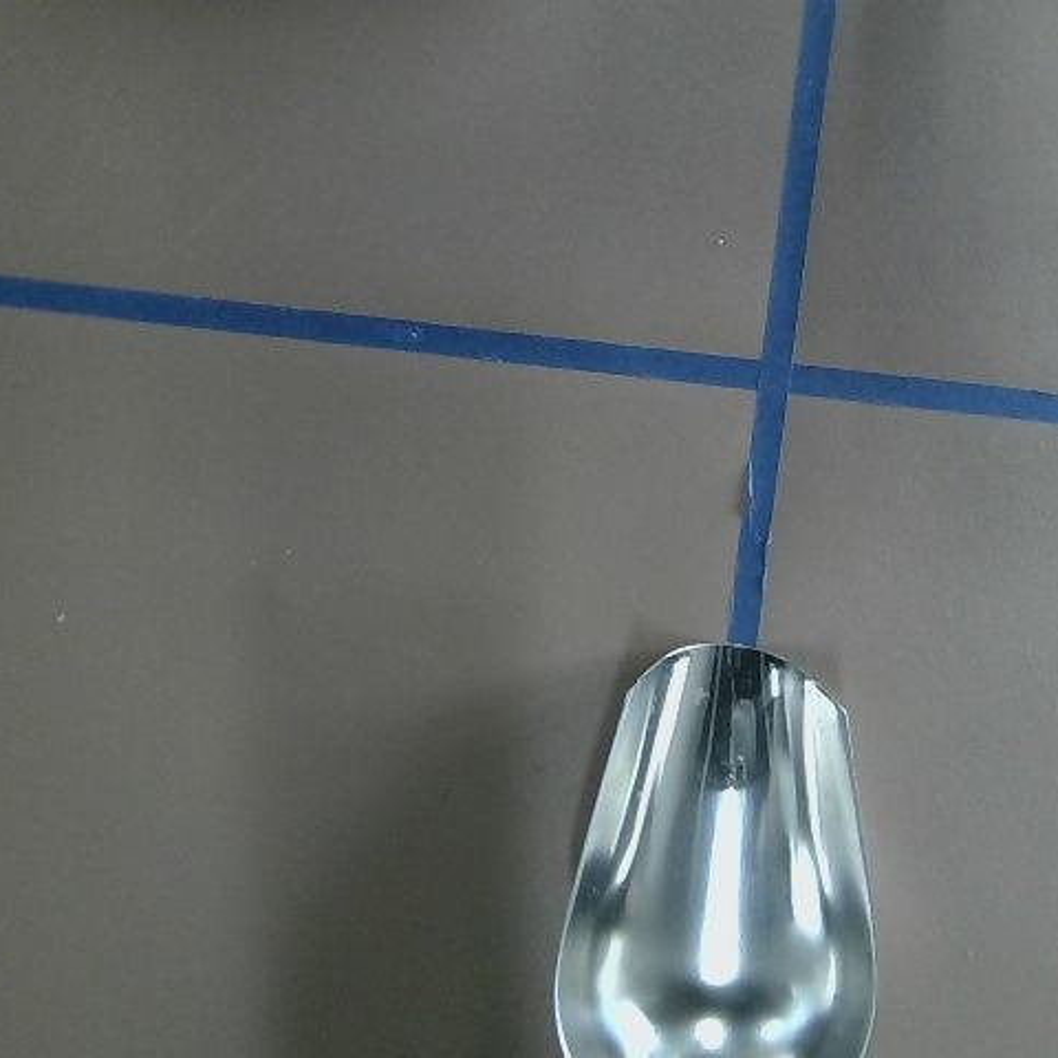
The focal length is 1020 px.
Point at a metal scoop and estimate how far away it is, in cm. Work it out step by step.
Position in the image: (717, 935)
Opposite edges: (585, 851), (862, 851)
Span in the image = 862 - 585 = 277 px
Physical span: about 9.0 cm
Depth = focal length * physical span / span in the image = 1020 * 9.0 / 277 = 33.1 cm
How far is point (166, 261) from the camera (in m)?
0.331
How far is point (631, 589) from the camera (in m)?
0.338
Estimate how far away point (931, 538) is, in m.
0.338
